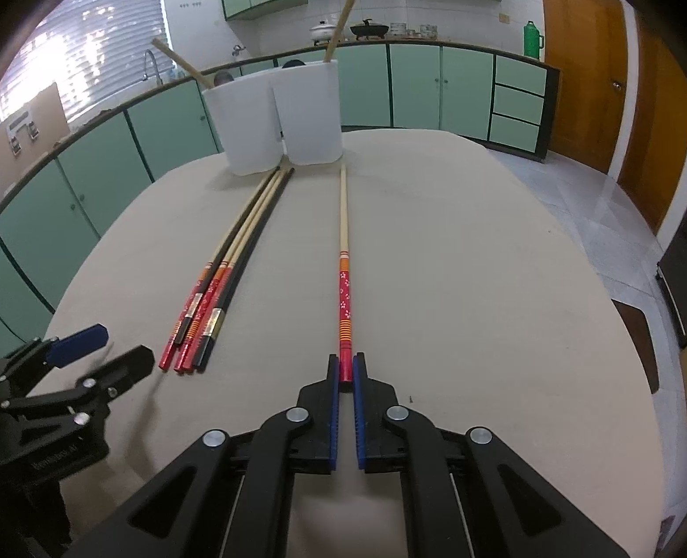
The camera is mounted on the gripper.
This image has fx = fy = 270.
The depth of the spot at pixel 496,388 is 4 in.
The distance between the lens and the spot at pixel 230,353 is 5 in.
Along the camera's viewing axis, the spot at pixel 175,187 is 13 in out.
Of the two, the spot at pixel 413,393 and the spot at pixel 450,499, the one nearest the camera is the spot at pixel 450,499.
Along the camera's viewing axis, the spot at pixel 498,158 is 58 in out.
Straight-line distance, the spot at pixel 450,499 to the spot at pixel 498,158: 77 in.
